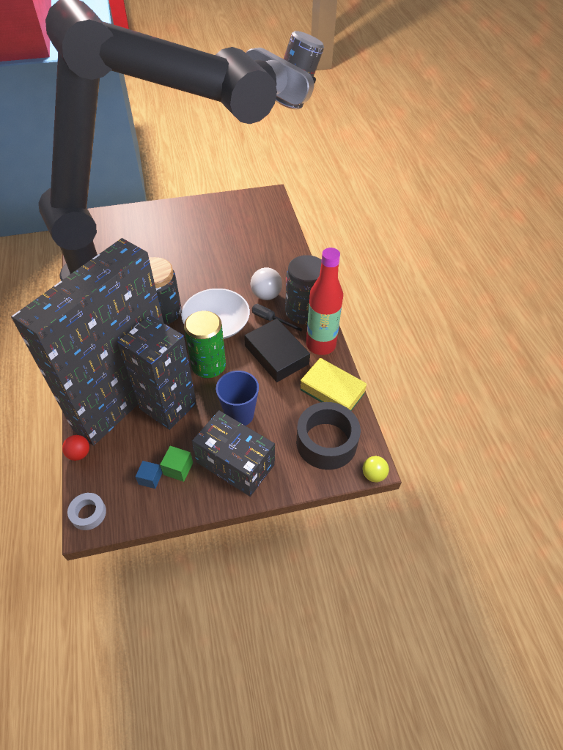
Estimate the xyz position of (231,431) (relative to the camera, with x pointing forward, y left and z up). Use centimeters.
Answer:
(90.1, 8.1, -9.2)

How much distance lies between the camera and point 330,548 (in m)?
1.489

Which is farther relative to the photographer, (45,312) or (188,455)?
(188,455)

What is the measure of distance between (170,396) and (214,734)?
2.684ft

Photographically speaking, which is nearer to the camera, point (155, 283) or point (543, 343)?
point (155, 283)

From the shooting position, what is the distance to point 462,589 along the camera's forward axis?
1429 millimetres

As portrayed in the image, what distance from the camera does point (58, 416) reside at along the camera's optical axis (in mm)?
1723

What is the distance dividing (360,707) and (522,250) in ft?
5.753

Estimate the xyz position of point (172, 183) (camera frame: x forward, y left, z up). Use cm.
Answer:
(245.4, 47.8, 84.2)

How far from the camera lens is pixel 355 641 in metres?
1.352

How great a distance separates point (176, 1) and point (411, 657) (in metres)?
4.012

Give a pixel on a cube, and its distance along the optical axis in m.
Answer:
(149, 474), 0.901 m

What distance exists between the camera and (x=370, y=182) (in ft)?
8.137

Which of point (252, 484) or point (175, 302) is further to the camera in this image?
point (175, 302)

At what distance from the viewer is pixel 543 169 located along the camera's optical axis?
2562 mm

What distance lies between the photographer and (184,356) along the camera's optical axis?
90.1 cm

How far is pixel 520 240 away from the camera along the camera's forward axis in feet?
7.410

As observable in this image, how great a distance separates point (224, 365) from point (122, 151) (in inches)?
53.84
